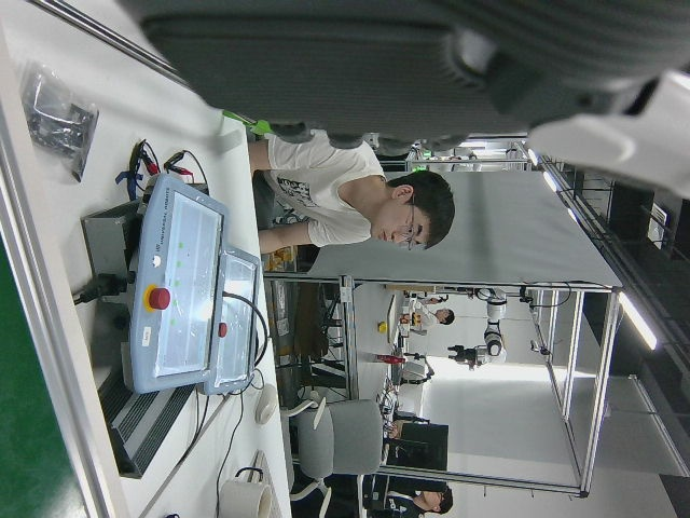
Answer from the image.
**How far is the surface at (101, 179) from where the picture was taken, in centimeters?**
71.5

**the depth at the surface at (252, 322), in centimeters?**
103.1

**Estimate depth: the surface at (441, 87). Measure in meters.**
0.089

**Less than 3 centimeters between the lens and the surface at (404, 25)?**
nope

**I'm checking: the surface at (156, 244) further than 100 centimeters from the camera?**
nope

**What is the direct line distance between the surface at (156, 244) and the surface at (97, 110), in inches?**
8.1

